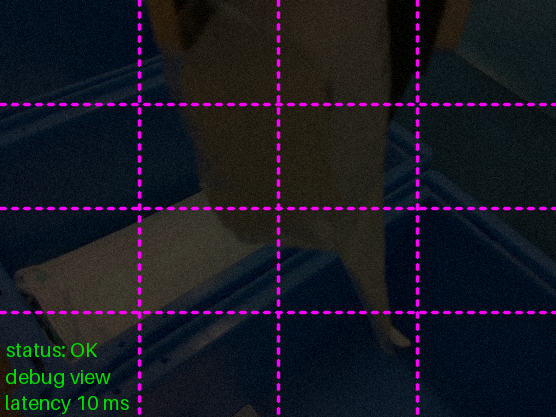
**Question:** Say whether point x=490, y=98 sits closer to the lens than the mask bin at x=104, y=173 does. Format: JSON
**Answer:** {"value": false}

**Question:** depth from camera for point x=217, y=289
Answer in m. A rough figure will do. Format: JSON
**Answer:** {"value_m": 0.23}

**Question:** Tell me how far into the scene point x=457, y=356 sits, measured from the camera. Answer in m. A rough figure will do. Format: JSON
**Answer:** {"value_m": 0.32}

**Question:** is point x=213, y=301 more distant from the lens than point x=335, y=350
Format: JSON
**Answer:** {"value": false}

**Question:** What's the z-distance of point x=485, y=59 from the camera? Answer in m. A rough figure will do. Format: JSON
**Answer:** {"value_m": 0.42}

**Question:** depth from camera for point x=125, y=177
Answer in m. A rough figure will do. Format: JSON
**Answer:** {"value_m": 0.36}

